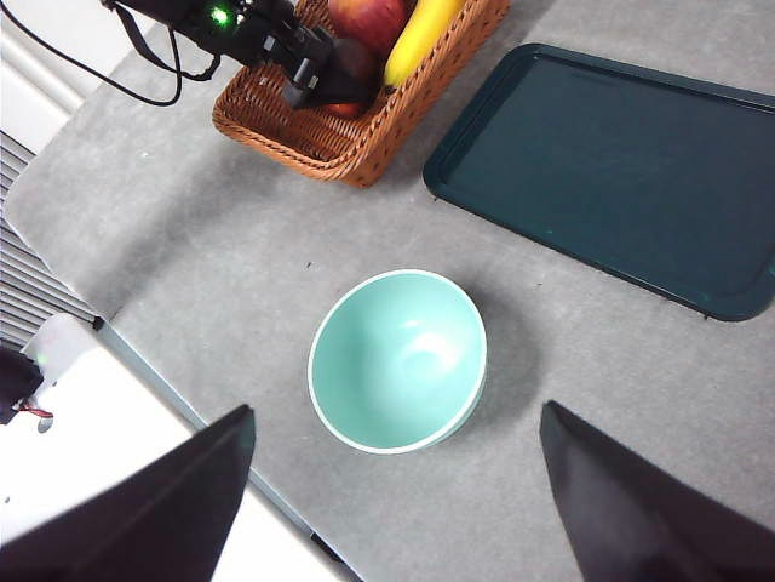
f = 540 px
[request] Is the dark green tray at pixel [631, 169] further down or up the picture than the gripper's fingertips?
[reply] up
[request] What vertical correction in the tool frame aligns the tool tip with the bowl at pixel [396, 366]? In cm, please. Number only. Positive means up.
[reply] -12.6
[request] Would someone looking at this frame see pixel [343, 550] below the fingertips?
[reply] yes
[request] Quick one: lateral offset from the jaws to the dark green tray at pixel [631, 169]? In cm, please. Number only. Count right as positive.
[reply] +16.8
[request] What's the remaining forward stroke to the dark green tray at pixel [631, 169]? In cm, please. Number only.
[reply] 29.5
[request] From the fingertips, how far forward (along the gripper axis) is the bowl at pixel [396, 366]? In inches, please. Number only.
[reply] 9.8
